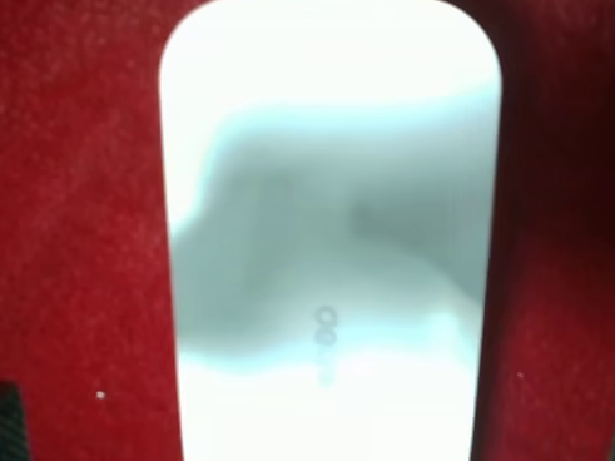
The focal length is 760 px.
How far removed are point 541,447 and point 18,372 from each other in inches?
5.25

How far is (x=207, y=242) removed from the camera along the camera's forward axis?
147 millimetres

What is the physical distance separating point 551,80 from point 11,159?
11.9cm

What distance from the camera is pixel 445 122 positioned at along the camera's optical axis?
0.138m

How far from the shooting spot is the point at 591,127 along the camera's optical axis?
0.537 ft

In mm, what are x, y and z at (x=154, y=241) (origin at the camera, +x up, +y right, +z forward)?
(-2, -36, 177)

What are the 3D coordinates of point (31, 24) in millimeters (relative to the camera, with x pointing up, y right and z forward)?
(43, -58, 161)

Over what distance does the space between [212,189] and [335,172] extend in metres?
0.023

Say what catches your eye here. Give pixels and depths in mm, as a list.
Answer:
- flat white box (330, 251): 146 mm

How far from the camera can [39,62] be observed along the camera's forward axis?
0.164m

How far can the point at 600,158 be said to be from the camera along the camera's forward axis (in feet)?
0.544

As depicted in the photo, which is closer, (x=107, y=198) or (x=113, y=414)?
(x=107, y=198)

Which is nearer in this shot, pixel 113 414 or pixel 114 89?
pixel 114 89

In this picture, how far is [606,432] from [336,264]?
3.64 inches

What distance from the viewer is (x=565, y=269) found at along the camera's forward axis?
0.175 m

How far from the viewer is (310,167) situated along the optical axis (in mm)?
142

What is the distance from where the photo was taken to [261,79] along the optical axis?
0.137 m

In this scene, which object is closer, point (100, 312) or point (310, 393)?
point (310, 393)
